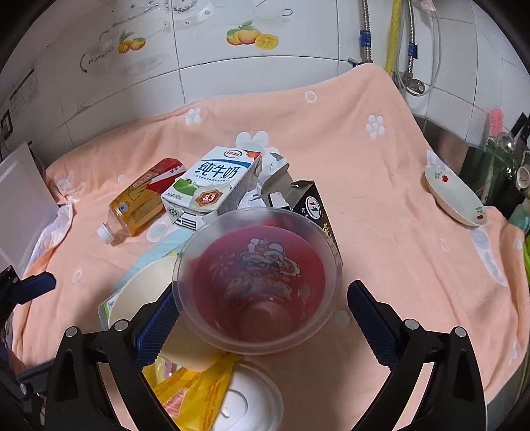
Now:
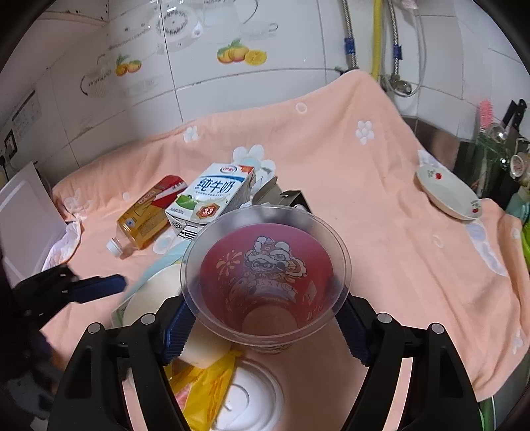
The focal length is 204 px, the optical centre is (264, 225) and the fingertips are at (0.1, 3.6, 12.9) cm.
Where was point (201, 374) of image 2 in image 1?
[196, 379]
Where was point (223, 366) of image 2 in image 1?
[220, 370]
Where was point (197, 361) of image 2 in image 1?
[190, 364]
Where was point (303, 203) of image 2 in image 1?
[314, 194]
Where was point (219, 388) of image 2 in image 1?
[216, 394]
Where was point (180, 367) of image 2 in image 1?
[172, 369]
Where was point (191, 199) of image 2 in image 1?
[191, 184]
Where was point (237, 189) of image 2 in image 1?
[242, 175]
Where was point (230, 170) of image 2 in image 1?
[234, 155]
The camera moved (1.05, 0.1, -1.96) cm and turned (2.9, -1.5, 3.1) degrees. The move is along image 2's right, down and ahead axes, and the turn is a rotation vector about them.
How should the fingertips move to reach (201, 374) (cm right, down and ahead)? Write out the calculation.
Match in image 1: (196, 379)
Lens distortion: too large to triangulate
Depth by eye ≈ 13.1 cm
Right of the camera ≈ -5.2 cm
Down from the camera ≈ 12.4 cm
From the fingertips = (right, down, depth) − fingertips = (-5.2, 12.4, 13.1) − (0.1, 3.6, 12.9) = (-5.3, 8.8, 0.2) cm
If I closed now, would that point be between the fingertips? no
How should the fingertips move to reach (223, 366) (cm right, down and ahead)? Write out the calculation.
Match in image 1: (220, 370)
Lens distortion: too large to triangulate
Depth by eye ≈ 13.9 cm
Right of the camera ≈ -3.4 cm
Down from the camera ≈ 11.7 cm
From the fingertips = (right, down, depth) − fingertips = (-3.4, 11.7, 13.9) − (0.1, 3.6, 12.9) = (-3.5, 8.1, 1.0) cm
If I closed now, would that point be between the fingertips? no
